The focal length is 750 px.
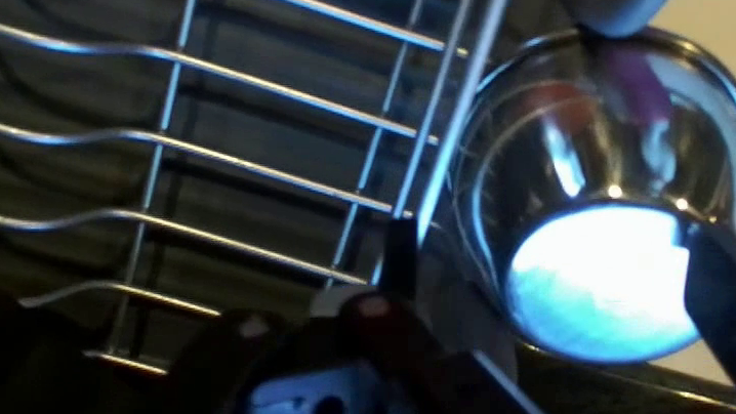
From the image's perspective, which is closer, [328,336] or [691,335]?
[328,336]

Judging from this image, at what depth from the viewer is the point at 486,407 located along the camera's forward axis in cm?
9.1

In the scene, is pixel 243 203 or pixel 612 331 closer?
pixel 612 331

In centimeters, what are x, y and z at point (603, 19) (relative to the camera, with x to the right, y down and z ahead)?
(5.6, -4.5, 17.6)

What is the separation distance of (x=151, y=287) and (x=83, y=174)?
5.3cm

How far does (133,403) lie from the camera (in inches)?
10.23

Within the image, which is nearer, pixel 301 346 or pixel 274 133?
pixel 301 346

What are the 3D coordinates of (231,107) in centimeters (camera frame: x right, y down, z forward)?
(-5.1, -3.8, 28.5)

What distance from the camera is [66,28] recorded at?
0.277 metres

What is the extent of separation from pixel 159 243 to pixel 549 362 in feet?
0.593

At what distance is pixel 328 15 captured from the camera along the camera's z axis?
0.271 m

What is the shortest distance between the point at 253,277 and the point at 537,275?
156 millimetres

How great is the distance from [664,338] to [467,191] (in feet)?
0.206

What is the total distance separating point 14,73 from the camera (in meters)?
0.284

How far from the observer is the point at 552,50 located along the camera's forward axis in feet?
0.652

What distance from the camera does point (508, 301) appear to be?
18.7cm

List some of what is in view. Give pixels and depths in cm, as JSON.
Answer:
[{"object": "silver bowl", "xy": [623, 128], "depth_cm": 17.7}]

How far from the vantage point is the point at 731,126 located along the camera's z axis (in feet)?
0.608
